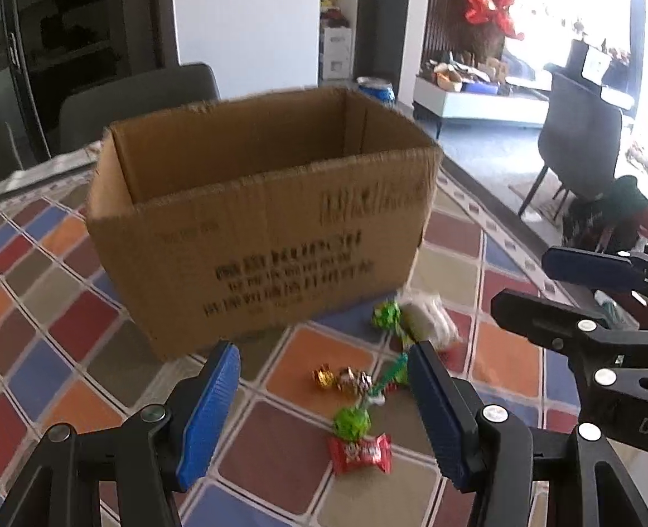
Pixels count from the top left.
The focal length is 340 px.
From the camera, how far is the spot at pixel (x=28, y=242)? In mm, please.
The spot at pixel (x=28, y=242) sits about 353 mm away.
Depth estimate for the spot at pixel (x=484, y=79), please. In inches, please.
81.8 in, roughly.
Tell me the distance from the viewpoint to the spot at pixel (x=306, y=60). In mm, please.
Somewhere near 1314 mm.
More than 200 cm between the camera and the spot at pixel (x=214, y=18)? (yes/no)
no
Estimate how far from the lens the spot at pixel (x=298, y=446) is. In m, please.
About 0.216 m.
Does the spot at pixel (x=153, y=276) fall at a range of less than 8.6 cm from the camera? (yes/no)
no
